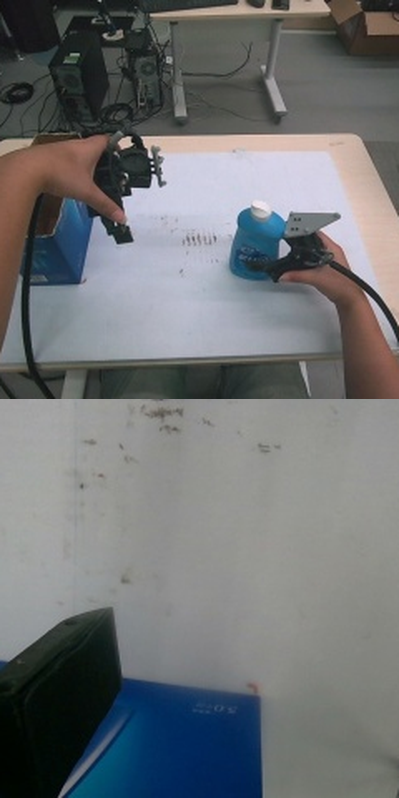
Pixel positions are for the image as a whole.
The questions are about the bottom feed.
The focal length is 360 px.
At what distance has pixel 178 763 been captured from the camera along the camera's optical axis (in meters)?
0.225

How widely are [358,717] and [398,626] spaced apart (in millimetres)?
87

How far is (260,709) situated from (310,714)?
4.3cm

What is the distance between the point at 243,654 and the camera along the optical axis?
0.968 ft

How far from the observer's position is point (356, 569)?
10.44 inches

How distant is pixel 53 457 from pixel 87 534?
59mm

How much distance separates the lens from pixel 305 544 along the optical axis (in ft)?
0.874

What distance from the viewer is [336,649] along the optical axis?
0.283 m

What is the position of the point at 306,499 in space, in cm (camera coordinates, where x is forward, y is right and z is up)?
(25.9, 7.9, 7.3)

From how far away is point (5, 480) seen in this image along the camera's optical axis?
0.946 ft

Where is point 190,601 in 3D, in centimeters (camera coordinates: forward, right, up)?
(29.0, -0.6, -0.2)

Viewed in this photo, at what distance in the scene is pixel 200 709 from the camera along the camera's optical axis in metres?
0.279

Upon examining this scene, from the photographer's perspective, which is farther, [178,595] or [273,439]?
[178,595]

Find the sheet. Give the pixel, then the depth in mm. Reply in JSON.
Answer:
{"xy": [266, 565], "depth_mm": 275}

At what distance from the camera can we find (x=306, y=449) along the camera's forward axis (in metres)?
0.250

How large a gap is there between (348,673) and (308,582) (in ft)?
0.281

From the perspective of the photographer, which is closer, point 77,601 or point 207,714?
point 207,714

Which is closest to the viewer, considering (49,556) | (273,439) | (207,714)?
(273,439)
